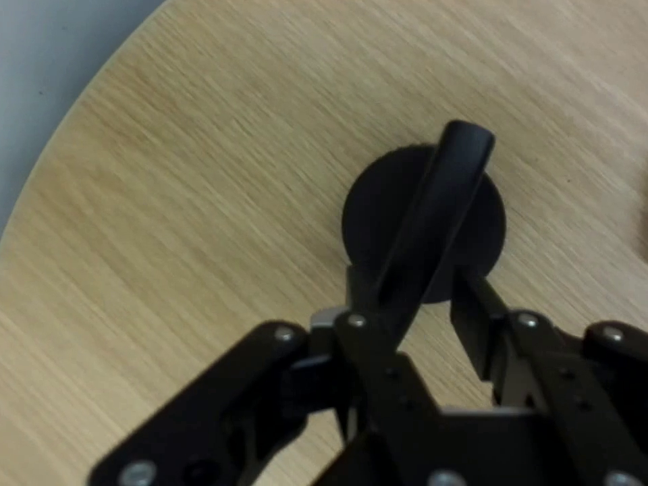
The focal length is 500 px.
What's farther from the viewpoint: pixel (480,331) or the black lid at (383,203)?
The black lid at (383,203)
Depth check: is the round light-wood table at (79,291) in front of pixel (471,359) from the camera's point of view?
No
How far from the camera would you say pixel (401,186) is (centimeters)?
Around 19.2 cm
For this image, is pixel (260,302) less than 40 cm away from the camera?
Yes
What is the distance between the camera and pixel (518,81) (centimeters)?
Around 20.0 cm
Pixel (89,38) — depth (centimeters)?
Around 25.2 cm
